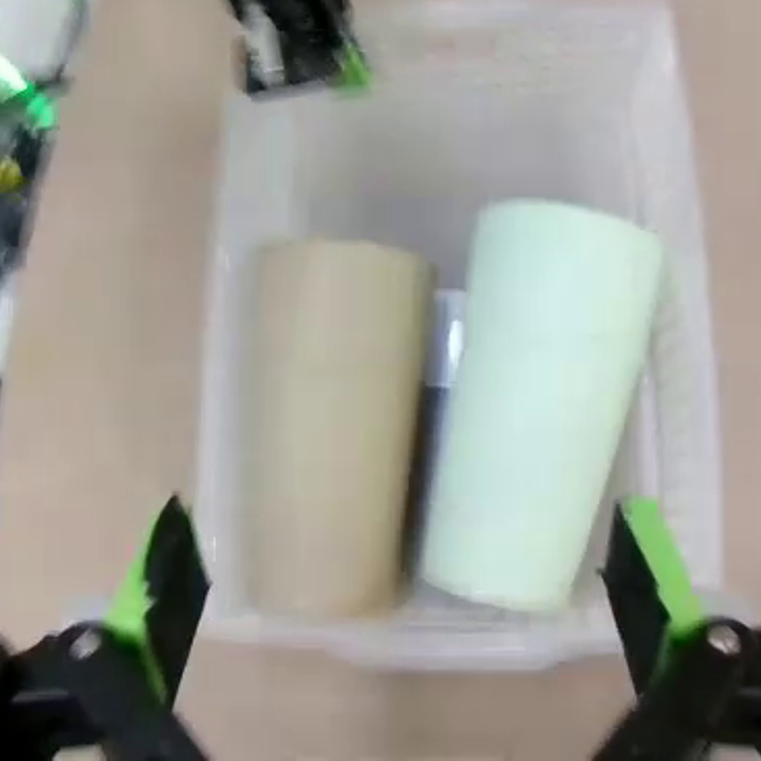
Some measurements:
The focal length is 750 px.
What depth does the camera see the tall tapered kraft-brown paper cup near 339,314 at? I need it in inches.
It's about 11.4 in away.
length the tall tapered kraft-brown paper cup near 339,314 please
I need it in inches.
Roughly 5.9 in at its longest.
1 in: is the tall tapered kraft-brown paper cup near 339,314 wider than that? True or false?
True
